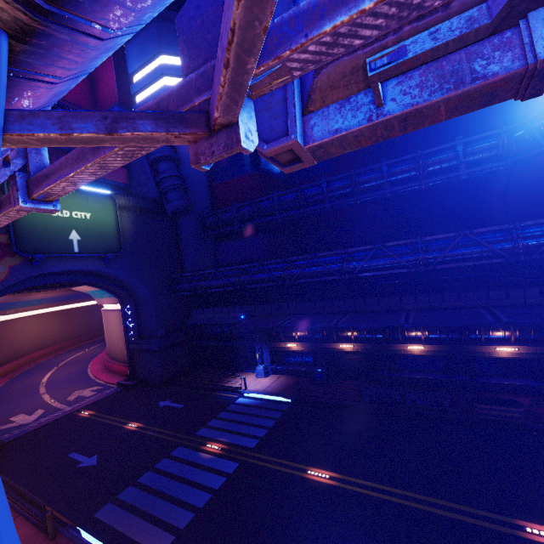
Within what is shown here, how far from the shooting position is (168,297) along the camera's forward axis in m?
29.5

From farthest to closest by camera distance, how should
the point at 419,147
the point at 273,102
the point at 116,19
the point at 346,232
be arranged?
1. the point at 419,147
2. the point at 346,232
3. the point at 273,102
4. the point at 116,19

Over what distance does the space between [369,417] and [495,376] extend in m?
9.06

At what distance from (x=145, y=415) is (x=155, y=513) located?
10.5 metres

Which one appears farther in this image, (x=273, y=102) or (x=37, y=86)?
(x=273, y=102)

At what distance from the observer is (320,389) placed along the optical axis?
21.3 meters

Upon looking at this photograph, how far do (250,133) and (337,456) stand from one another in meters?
16.6

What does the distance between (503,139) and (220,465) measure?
26.7 metres

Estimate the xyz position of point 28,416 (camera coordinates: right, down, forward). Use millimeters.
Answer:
(-21404, 12738, 23906)

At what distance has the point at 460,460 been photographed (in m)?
12.7

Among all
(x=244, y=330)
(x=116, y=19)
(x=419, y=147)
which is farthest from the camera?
(x=419, y=147)

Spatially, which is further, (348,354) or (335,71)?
(348,354)

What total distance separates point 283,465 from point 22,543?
1119cm

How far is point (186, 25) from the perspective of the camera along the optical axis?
1650 mm

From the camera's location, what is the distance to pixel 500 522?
380 inches

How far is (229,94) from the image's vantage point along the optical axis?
126 cm

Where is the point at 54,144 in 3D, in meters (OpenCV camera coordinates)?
(-1.18, -0.69, 1.47)

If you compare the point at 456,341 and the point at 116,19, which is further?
the point at 456,341

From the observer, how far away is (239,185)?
31094 millimetres

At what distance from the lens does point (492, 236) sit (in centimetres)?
1694

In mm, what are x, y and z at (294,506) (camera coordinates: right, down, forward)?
(945, 9827, 11414)

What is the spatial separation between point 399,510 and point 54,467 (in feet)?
61.9

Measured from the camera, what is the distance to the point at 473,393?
18.0 metres
